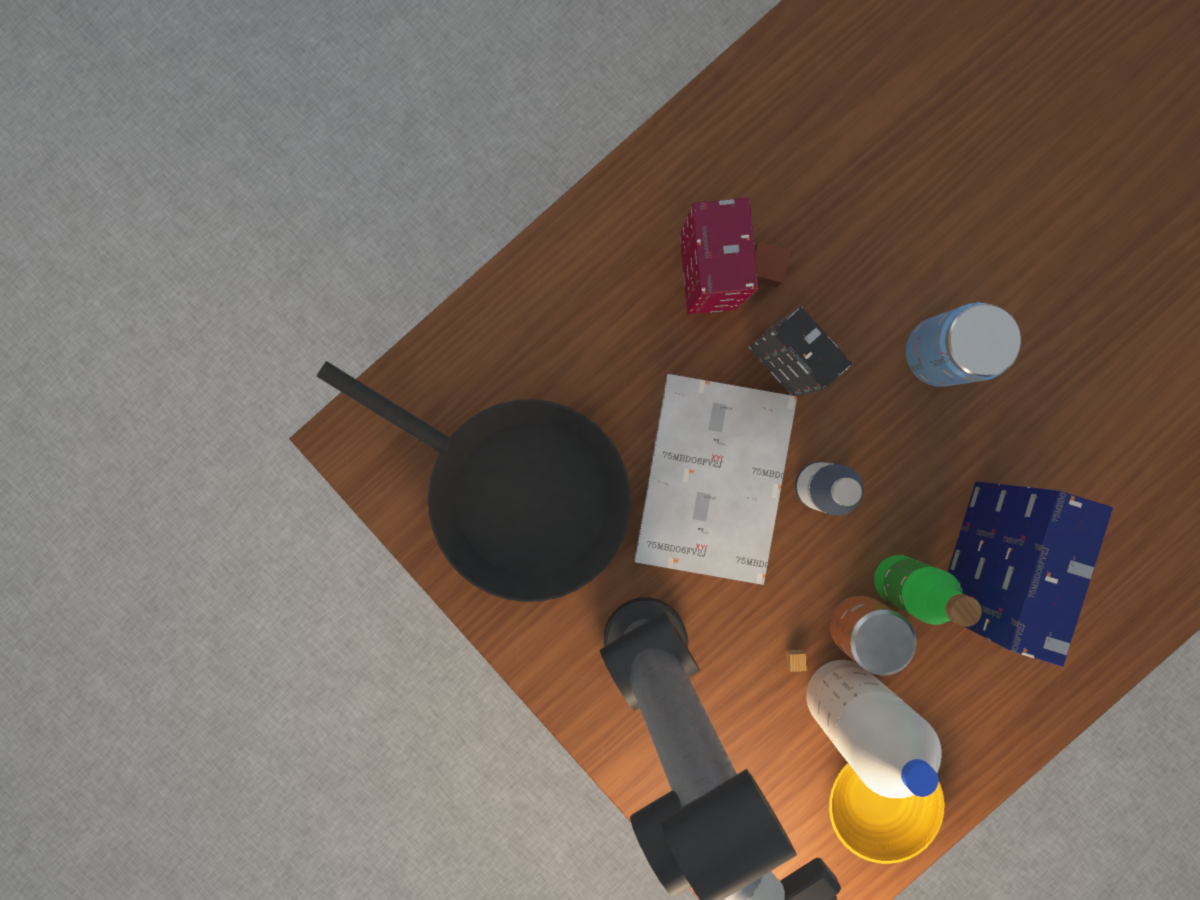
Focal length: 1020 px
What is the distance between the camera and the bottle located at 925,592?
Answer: 1.08 metres
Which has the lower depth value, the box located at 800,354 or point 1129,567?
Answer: the box located at 800,354
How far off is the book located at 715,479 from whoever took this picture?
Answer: 1.22 metres
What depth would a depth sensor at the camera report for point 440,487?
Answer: 1.22 metres
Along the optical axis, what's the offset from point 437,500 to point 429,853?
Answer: 0.70 metres
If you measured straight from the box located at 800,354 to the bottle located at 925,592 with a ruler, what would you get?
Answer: 0.29 metres
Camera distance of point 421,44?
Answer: 1.90 metres
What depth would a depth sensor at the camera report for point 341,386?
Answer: 1.18 metres
